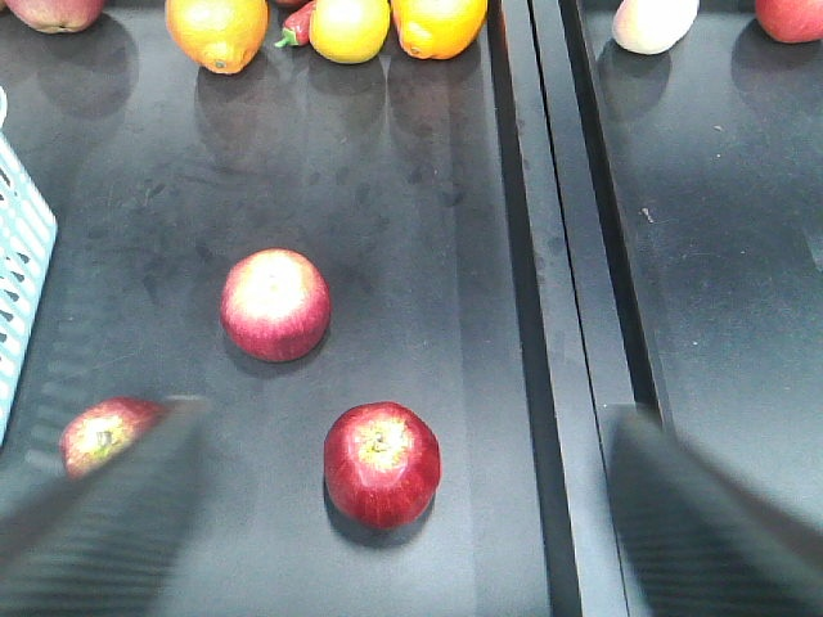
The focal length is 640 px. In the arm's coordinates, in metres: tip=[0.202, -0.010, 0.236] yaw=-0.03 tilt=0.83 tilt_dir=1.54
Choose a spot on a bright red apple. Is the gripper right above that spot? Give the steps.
Bright red apple: at (381, 450)
Going straight down, the gripper lands at: (400, 562)
Gap right in the picture ≈ -0.014 m
Gap up in the picture ≈ 0.056 m
Picture right, in the arm's axes = (cos(yaw), sin(yaw)) = (cos(-0.03), sin(-0.03)) = (1.000, -0.030)
Picture up, in the arm's axes = (-sin(yaw), cos(yaw)) = (0.030, 1.000)
Move = gap right × picture right + gap up × picture up = -0.014 × (1.000, -0.030) + 0.056 × (0.030, 1.000) = (-0.012, 0.056) m
Goal = tip + move = (0.202, -0.010) + (-0.012, 0.056) = (0.190, 0.046) m
Length of the move = √((-0.012)² + 0.056²) = 0.057 m
Lined up (within 0.02 m)? 0.057 ≥ 0.02, so no
